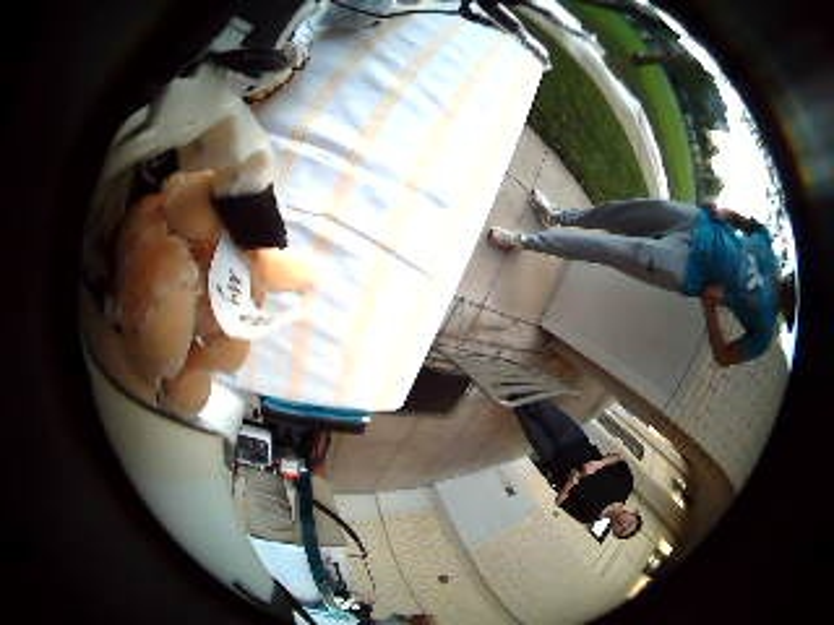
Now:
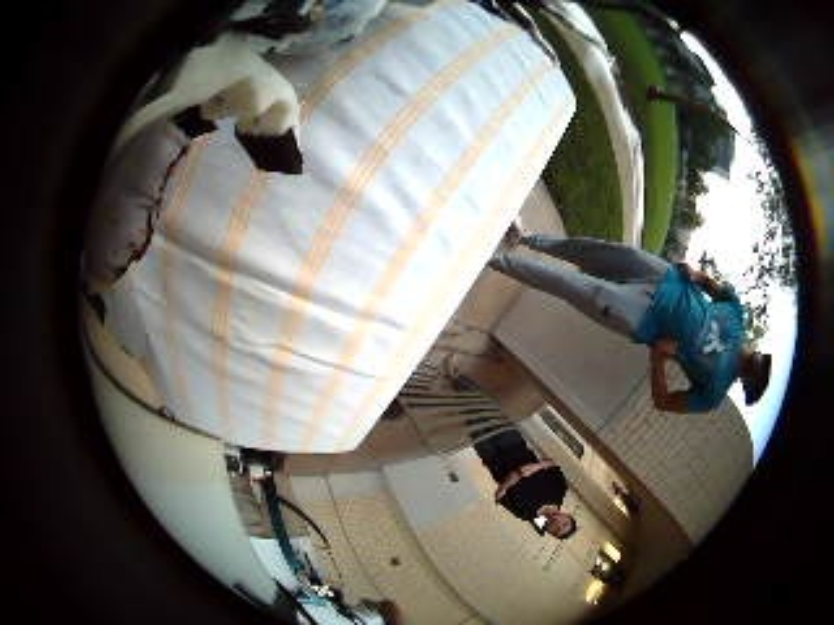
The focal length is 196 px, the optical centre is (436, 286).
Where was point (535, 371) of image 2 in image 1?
[591, 356]
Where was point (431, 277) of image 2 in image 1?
[463, 160]
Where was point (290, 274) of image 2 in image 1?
[347, 146]
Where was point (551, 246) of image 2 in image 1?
[581, 217]
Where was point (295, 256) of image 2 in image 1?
[352, 132]
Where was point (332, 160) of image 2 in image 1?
[378, 78]
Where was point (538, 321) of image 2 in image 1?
[586, 303]
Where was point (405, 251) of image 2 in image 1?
[437, 134]
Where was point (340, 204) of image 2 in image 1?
[385, 100]
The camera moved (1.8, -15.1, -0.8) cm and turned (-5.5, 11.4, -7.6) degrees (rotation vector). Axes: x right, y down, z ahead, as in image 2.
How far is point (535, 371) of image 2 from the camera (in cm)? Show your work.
Same point in image 1: (591, 356)
Lens distortion: too large to triangulate
Depth ≈ 132.0 cm
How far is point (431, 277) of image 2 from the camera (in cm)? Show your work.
Same point in image 1: (463, 160)
Lens distortion: too large to triangulate
Depth ≈ 19.7 cm
